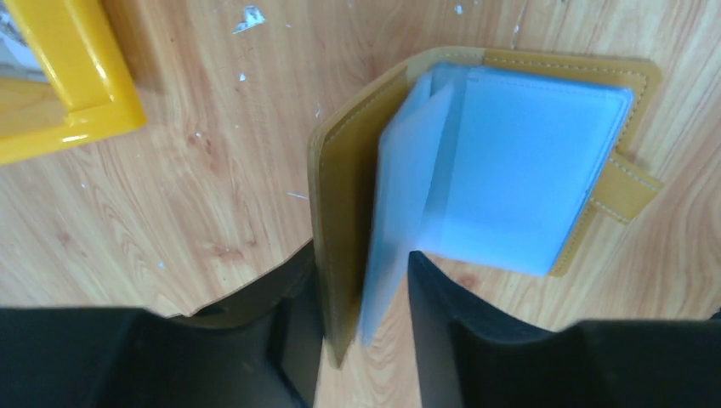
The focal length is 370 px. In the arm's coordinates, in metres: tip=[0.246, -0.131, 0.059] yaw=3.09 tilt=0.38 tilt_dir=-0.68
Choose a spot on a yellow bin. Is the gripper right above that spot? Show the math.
Yellow bin: pixel (56, 118)
Where the gripper would land: (365, 253)
Offset right in the image: about -0.141 m
Offset up in the image: about 0.038 m
Image right, in the arm's axes = (cos(yaw), sin(yaw)) = (cos(3.09), sin(3.09)) = (-0.999, 0.052)
Image up, in the arm's axes = (-sin(yaw), cos(yaw)) = (-0.052, -0.999)
Move = offset right * image right + offset up * image up = -0.141 * (-0.999, 0.052) + 0.038 * (-0.052, -0.999) = (0.139, -0.045) m
Target = tip + move = (0.246, -0.131) + (0.139, -0.045) = (0.385, -0.176) m
Length of the move = sqrt(0.139^2 + (-0.045)^2) = 0.146 m
Lined up (within 0.02 m)? 0.146 >= 0.02, so no
